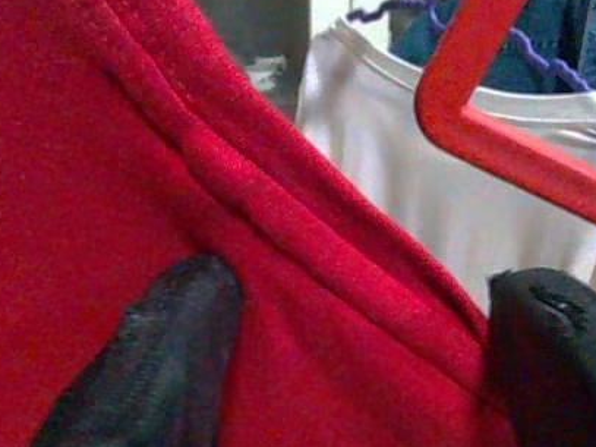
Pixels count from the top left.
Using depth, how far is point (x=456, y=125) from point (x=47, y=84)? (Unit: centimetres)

6.2 centimetres

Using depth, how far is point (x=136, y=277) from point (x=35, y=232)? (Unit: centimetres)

1.9 centimetres

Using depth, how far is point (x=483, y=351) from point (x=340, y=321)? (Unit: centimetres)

2.4 centimetres

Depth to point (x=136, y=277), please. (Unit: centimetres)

10.4 centimetres

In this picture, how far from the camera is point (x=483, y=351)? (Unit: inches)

3.8 inches

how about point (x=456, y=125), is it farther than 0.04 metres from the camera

Yes

